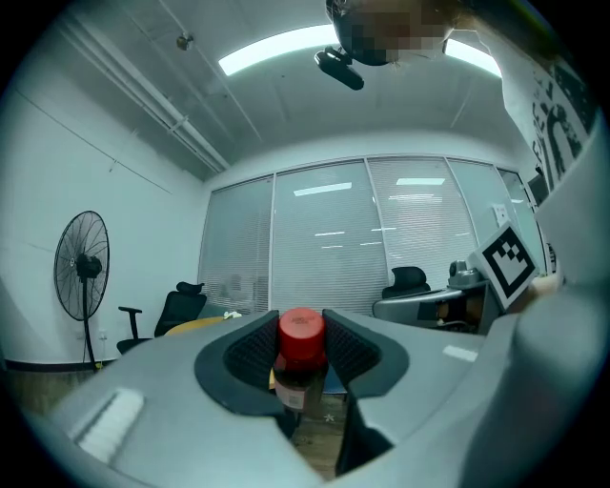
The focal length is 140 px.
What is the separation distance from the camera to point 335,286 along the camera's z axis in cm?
125.4

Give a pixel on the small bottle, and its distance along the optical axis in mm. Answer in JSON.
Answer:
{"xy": [301, 339], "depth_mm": 91}

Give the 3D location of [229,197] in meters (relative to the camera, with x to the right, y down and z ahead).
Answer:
(-1.031, -0.646, 1.854)

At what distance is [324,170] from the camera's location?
5.239 ft

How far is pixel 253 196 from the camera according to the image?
174.7 centimetres

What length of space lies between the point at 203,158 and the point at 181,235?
1181 mm

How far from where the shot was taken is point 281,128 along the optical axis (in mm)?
1974

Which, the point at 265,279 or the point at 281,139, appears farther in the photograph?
the point at 281,139

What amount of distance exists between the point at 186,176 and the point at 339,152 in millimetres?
2251

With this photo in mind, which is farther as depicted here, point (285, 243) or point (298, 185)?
point (298, 185)

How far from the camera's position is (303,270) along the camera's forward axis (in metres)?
1.363

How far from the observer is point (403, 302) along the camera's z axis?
12.8 cm

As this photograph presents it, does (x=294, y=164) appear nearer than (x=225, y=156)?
Yes

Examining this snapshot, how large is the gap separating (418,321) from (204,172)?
2989mm

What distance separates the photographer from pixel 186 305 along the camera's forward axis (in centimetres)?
120.7

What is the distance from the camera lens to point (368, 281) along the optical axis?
3.920 feet

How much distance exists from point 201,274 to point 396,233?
7.657 ft

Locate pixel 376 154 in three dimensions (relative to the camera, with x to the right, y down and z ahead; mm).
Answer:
(901, -1071, 1459)
